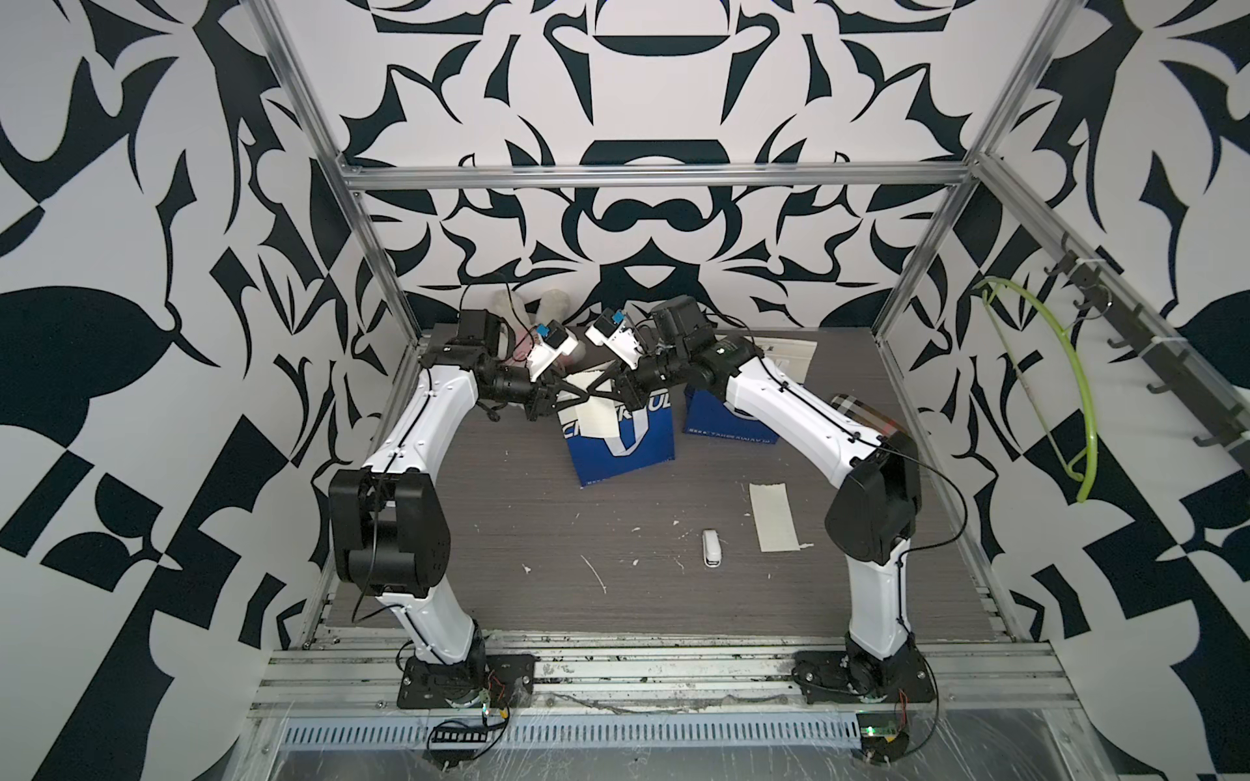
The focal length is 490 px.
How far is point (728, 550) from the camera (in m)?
0.89
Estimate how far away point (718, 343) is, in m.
0.65
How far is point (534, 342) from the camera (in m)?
0.73
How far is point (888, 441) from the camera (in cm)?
52.6
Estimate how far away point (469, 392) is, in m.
0.62
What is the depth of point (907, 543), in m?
0.57
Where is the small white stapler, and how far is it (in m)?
(713, 555), 0.847 m
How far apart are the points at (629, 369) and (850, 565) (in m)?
0.38
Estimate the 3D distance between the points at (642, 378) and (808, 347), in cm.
32.7
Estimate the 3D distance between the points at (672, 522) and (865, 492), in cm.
47.8
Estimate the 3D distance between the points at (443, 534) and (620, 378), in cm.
31.2
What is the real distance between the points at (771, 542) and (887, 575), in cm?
33.2
